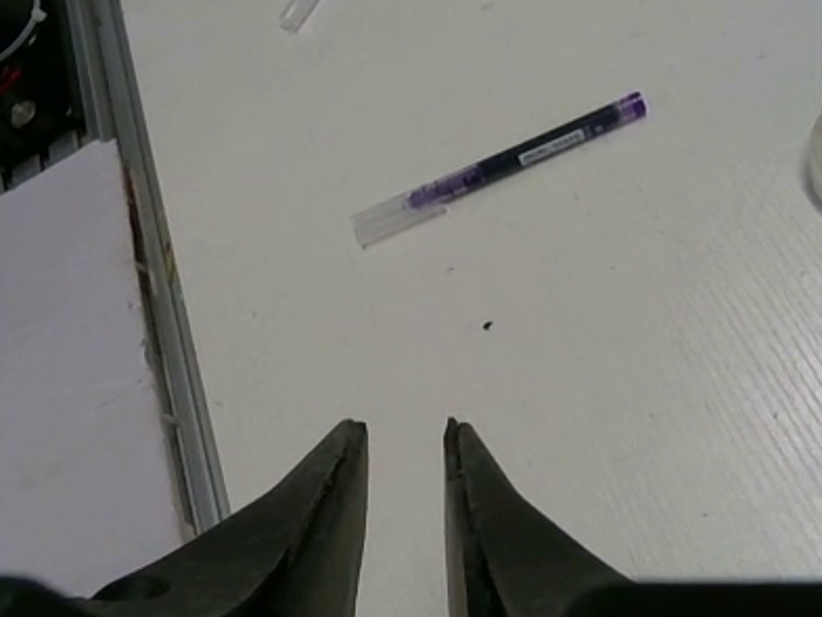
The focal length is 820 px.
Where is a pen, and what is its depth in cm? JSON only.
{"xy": [423, 203], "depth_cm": 38.1}
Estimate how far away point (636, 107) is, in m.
0.355
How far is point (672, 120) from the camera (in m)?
0.350
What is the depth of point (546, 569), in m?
0.082
